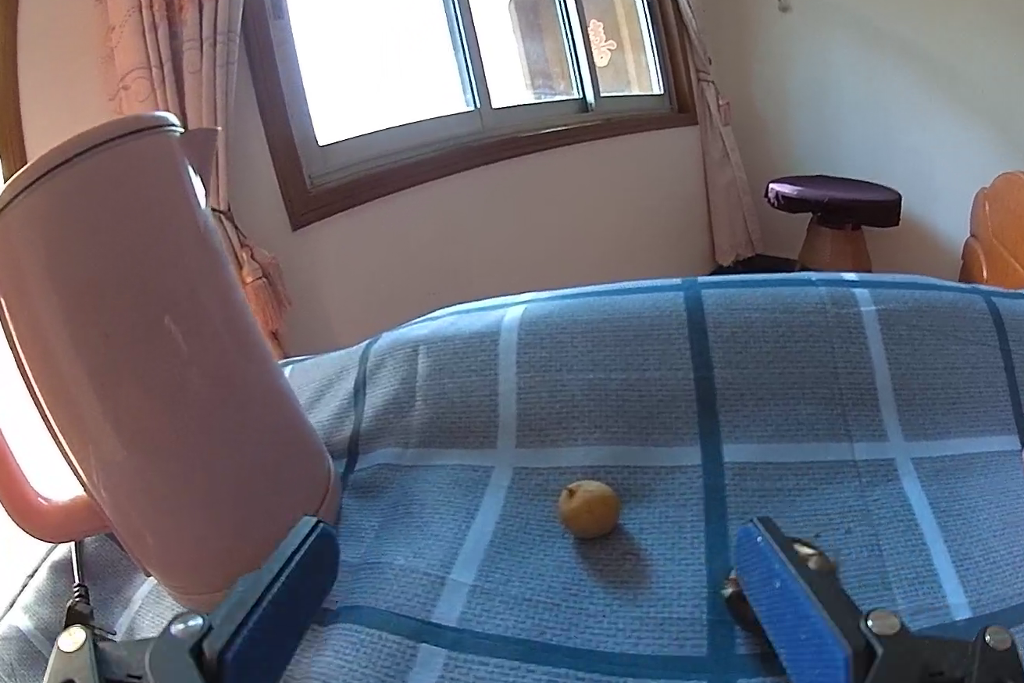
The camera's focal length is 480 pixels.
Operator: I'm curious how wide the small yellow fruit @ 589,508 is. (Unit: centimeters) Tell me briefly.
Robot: 2.6 centimetres wide.
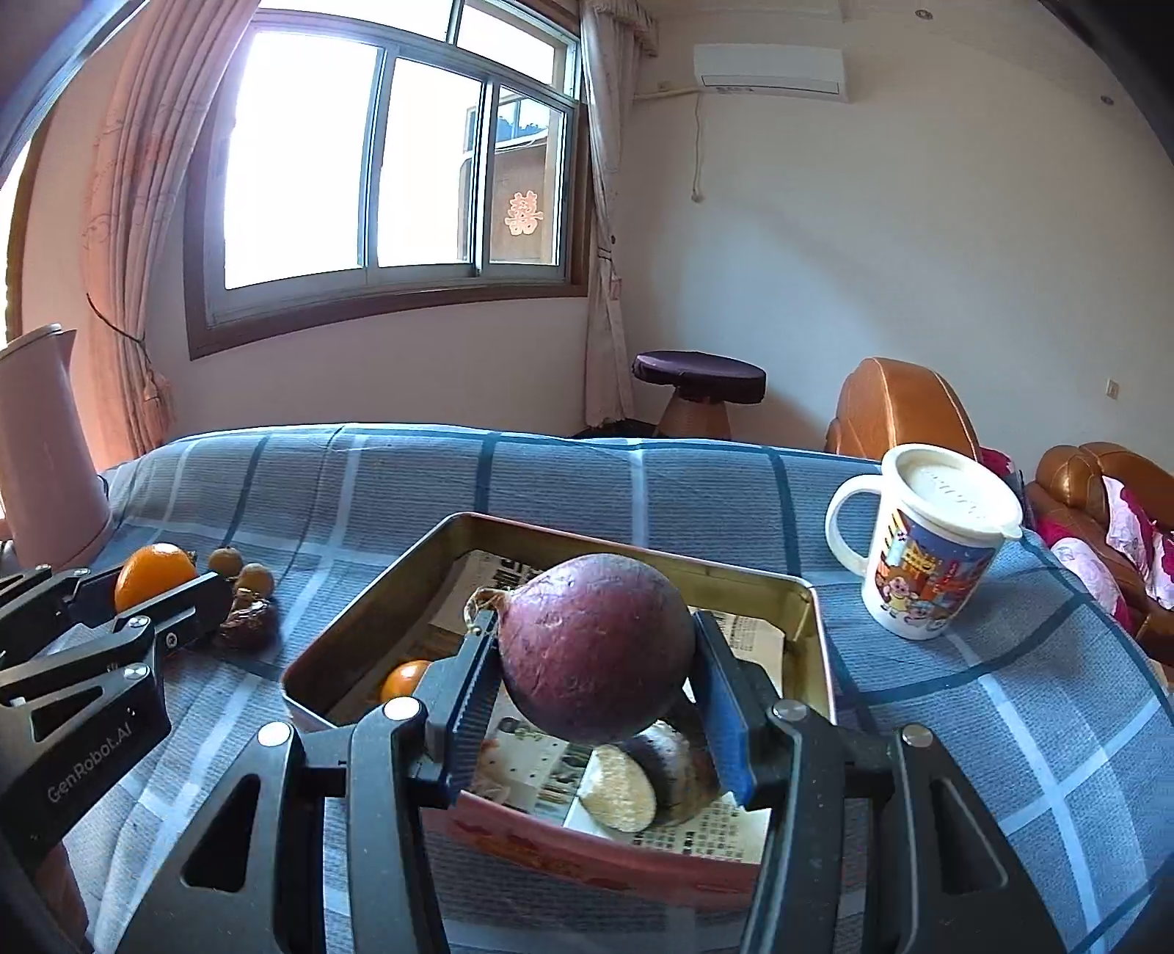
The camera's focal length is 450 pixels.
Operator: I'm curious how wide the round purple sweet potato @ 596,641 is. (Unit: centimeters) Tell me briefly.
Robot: 4.4 centimetres wide.
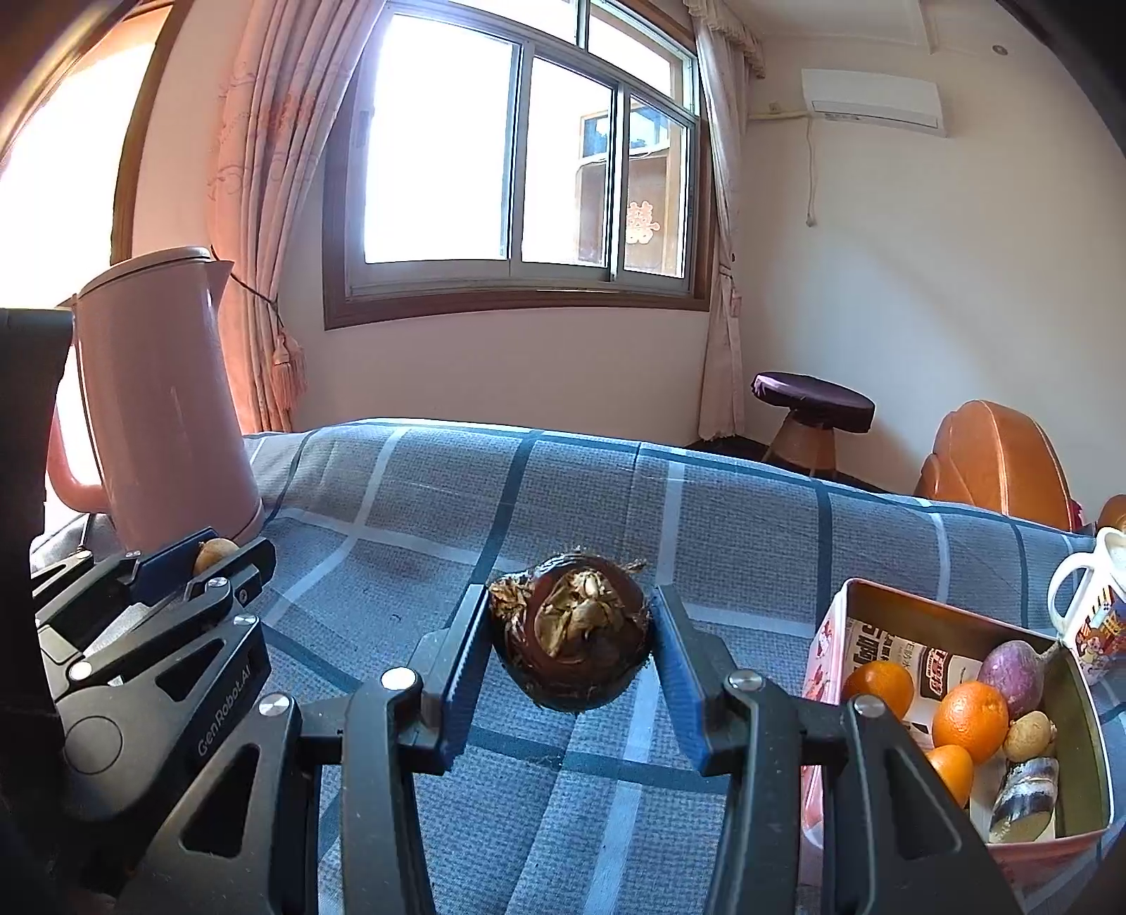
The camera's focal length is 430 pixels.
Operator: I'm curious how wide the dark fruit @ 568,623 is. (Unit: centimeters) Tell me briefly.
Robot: 4.0 centimetres wide.
